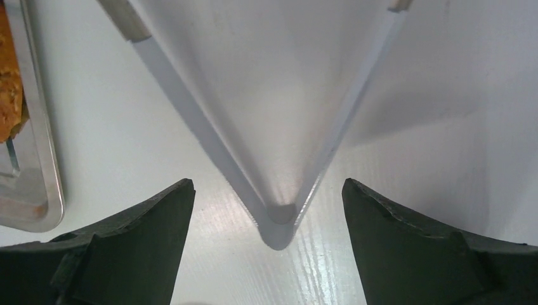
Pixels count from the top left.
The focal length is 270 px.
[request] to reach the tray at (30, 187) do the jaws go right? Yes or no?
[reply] No
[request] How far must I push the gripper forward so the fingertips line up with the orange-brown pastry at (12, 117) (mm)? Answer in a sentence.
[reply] The axial distance from the jaws to the orange-brown pastry at (12, 117) is 50 millimetres.
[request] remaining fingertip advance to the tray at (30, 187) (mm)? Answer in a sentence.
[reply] The tray at (30, 187) lies ahead of the gripper tips, along the gripper axis, by 30 millimetres.
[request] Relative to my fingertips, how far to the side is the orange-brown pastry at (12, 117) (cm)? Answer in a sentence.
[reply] The TCP must translate sideways to align with the orange-brown pastry at (12, 117), by 16.9 centimetres to the left.
